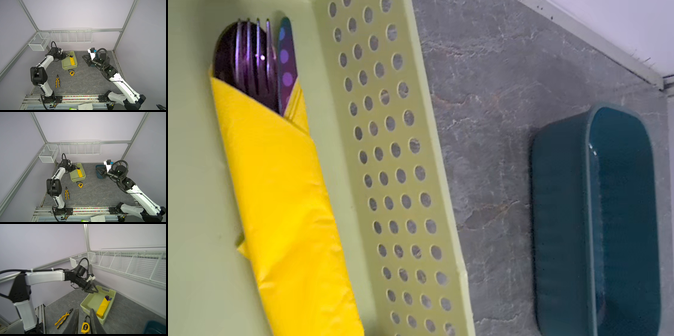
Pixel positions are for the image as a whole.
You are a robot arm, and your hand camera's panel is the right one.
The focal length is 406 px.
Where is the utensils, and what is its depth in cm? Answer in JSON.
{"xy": [251, 58], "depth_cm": 21.9}
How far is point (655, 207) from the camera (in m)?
0.458
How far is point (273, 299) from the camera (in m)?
0.228
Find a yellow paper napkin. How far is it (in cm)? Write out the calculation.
Pixel: (295, 244)
Opposite edges: (244, 256), (338, 231)
Apparent size = sqrt((338 - 244)^2 + (256 - 231)^2) = 97 px
Real size ≈ 5.7 cm
Distance from the camera = focal length * real size / apparent size = 406 * 5.7 / 97 = 23.9 cm
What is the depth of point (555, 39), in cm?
46.9
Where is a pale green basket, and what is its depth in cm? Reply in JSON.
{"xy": [394, 151], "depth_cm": 25.1}
